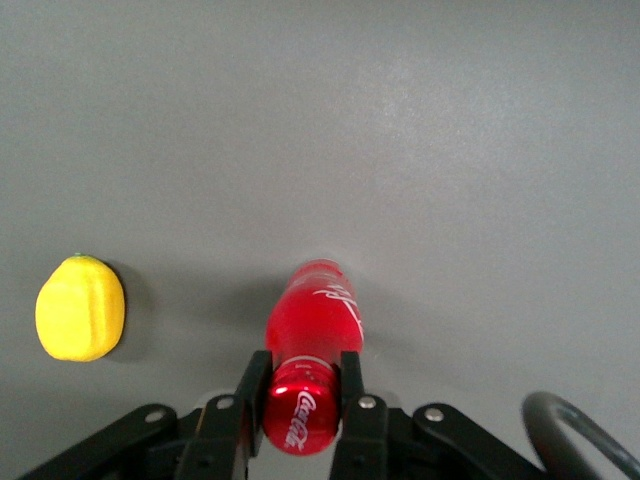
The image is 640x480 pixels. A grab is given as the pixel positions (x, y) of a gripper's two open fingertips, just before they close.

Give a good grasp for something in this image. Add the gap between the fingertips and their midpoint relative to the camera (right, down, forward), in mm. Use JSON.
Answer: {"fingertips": [[37, 286], [150, 311]], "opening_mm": 89, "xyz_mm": [-178, 45, 295]}

